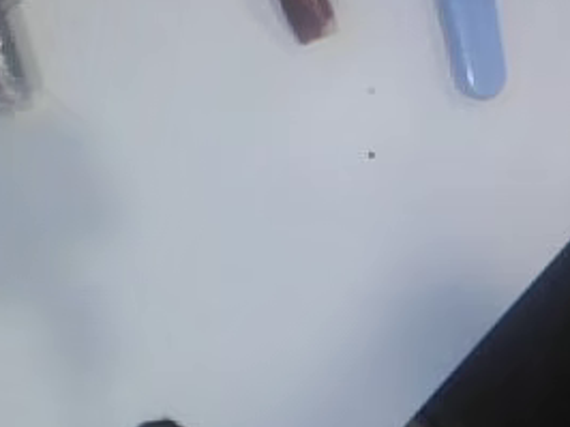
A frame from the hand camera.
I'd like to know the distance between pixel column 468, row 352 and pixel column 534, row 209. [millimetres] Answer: That's roughly 50 mm.
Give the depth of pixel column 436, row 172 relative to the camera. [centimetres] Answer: Depth: 32.3 cm.
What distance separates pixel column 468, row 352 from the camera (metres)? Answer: 0.333 m or so.
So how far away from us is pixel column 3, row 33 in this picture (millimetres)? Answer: 300 mm from the camera.
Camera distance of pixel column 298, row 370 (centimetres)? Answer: That's 32.9 cm.
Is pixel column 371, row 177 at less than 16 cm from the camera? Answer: No
